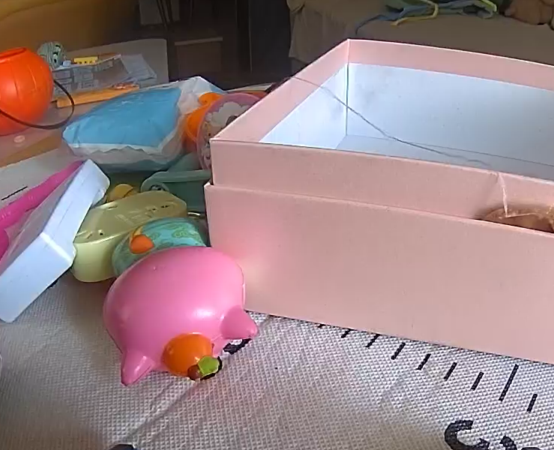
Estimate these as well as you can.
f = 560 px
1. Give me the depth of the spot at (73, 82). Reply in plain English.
The distance from the camera to the spot at (73, 82) is 107.2 centimetres.
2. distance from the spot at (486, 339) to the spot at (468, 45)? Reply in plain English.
In the real scene, the spot at (486, 339) and the spot at (468, 45) are separated by 109.4 centimetres, point to point.
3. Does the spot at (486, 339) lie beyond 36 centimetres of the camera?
no
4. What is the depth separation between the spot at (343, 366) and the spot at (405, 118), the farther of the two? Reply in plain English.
The spot at (405, 118) sits deeper in the scene than the spot at (343, 366), by 17.7 centimetres.
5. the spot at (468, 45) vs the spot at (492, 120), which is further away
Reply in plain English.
In terms of distance to the camera, between the spot at (468, 45) and the spot at (492, 120) the larger belongs to the spot at (468, 45).
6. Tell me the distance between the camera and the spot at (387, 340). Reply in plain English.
The distance between the lens and the spot at (387, 340) is 19.5 centimetres.
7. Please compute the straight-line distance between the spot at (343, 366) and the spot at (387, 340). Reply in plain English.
A straight line from the spot at (343, 366) to the spot at (387, 340) would be 2.1 centimetres long.
